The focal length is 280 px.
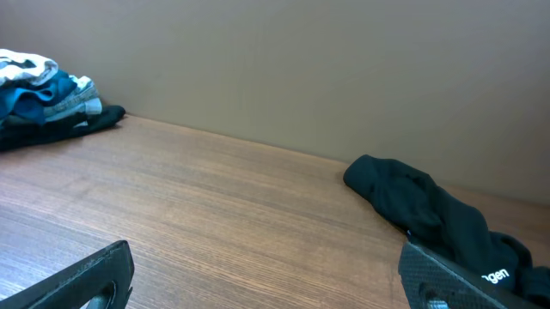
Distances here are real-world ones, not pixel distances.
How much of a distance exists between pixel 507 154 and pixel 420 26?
0.305 metres

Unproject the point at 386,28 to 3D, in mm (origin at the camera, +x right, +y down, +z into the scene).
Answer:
(205, -225, 498)

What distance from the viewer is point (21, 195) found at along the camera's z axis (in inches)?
15.39

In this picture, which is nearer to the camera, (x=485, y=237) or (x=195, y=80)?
(x=485, y=237)

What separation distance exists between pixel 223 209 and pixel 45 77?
475 millimetres

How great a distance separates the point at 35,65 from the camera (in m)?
0.555

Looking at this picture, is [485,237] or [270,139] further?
[270,139]

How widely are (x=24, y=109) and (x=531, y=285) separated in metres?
0.761

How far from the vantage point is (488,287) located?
6.3 centimetres

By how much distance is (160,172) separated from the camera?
0.493m

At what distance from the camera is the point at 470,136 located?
539mm

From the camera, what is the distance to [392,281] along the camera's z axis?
1.096 ft

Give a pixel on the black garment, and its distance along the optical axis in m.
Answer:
(430, 215), 0.398 m

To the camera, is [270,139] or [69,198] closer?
[69,198]

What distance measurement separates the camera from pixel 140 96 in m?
0.694

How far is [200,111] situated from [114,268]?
2.009 ft

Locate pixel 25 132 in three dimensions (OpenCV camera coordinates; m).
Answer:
(-0.453, -0.039, 0.506)

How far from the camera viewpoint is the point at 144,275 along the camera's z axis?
301 millimetres

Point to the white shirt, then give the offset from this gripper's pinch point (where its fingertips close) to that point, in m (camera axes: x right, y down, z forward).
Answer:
(21, 62), offset (-0.494, -0.216, 0.451)
